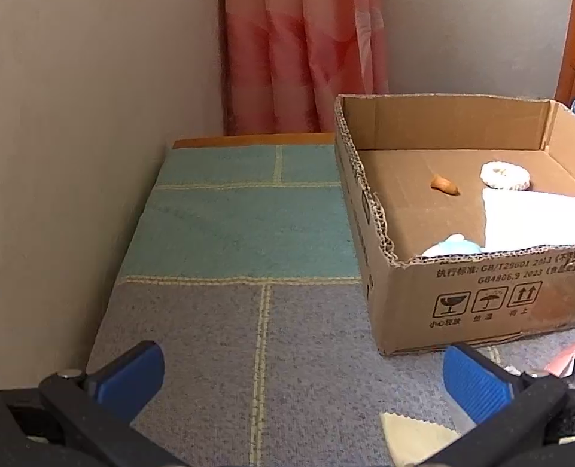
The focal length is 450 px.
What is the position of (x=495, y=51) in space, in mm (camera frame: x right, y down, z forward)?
(617, -551, 1154)

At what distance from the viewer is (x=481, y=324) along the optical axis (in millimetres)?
250

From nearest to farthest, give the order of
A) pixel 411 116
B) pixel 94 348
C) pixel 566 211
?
pixel 94 348, pixel 566 211, pixel 411 116

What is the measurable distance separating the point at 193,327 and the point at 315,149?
25.5 centimetres

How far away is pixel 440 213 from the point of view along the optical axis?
0.346m

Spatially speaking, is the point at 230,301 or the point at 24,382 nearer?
the point at 24,382

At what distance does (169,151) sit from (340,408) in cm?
37.2

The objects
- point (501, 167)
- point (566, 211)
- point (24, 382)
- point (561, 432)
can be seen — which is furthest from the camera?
point (501, 167)

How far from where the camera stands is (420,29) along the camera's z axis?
3.717 feet

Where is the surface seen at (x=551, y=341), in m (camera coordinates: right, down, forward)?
(0.179, 0.073, 0.259)

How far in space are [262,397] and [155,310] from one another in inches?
4.05

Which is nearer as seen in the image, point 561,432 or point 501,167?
point 561,432

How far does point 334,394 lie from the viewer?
24.5 centimetres

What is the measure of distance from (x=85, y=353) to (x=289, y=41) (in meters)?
0.686

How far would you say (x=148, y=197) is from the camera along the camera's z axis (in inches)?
16.98

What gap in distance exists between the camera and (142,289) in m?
0.316

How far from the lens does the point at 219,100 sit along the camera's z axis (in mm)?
803

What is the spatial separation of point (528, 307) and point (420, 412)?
9.3 cm

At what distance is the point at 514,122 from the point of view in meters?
0.431

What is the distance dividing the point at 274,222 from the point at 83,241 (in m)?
0.156

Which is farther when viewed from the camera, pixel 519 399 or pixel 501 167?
pixel 501 167

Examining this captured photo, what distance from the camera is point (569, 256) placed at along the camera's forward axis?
0.719 ft

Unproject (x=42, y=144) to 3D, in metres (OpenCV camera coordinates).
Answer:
(-0.151, -0.055, 0.240)
